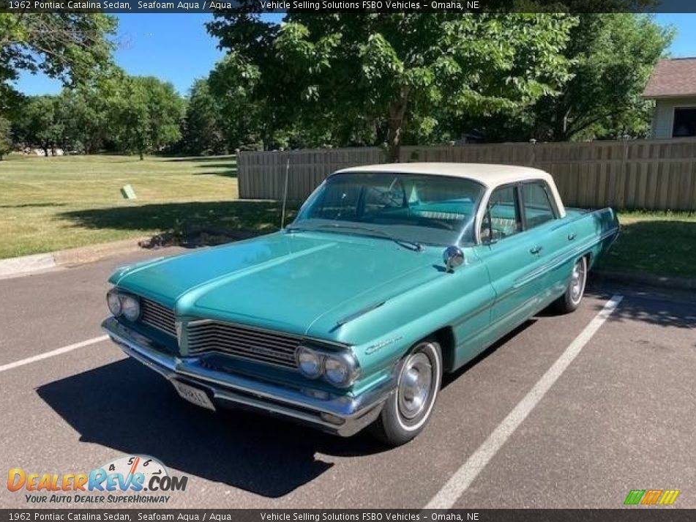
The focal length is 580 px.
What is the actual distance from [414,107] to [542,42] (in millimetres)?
2699

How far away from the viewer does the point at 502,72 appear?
410 inches

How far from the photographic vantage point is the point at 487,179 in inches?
174

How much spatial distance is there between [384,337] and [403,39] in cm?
804

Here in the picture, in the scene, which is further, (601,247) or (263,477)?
(601,247)

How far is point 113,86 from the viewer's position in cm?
1565

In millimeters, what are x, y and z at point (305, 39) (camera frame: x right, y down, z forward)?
(-720, -3760, 9912)

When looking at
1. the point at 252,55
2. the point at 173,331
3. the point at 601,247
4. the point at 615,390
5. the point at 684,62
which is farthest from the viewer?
the point at 684,62

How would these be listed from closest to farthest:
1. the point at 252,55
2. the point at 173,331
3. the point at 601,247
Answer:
the point at 173,331, the point at 601,247, the point at 252,55

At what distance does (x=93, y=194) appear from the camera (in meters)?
22.3

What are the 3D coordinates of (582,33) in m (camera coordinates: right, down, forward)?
(7.50, -7.29, 18.71)

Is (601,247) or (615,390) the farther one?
(601,247)

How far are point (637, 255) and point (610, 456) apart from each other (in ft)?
18.8

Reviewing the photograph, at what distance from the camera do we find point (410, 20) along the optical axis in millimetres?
9919

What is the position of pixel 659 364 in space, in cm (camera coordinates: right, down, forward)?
(248, 83, 466)

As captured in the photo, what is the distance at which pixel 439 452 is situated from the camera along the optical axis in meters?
3.33

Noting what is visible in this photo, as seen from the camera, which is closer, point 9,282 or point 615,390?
point 615,390

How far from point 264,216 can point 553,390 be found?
9.92 m

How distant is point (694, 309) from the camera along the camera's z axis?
626 cm

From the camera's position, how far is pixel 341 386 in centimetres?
282

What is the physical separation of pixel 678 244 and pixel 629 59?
13.2 m

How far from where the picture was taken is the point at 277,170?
19328mm

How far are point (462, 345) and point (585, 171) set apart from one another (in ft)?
36.5
